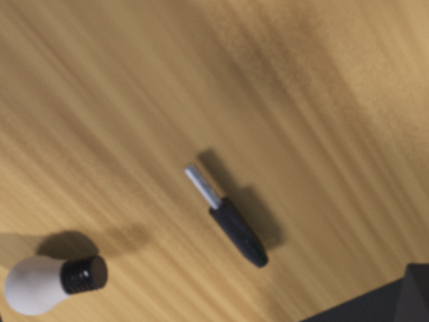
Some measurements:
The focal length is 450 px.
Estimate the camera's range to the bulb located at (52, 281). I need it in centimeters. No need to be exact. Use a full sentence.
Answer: The bulb located at (52, 281) is at a depth of 16 cm.
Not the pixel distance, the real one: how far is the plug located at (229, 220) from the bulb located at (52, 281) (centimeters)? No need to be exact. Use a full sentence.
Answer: The real-world distance between the plug located at (229, 220) and the bulb located at (52, 281) is approximately 6 cm.
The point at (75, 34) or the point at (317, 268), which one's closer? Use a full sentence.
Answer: Of the point at (317, 268) and the point at (75, 34), nearest the camera position is the point at (75, 34).
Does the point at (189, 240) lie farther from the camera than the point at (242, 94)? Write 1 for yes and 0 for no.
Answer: 1
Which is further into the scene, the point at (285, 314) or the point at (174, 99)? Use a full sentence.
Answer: When the point at (285, 314) and the point at (174, 99) are compared by camera distance, the farther is the point at (285, 314).
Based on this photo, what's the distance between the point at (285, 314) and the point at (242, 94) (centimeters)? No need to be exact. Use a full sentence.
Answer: Measured point to point, the point at (285, 314) and the point at (242, 94) are 9 cm apart.
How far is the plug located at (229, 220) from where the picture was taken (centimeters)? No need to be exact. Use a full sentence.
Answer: Relative to the camera, the plug located at (229, 220) sits at a depth of 15 cm.
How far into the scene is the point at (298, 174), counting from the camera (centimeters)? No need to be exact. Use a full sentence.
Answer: From where the picture was taken, the point at (298, 174) is about 15 cm away.
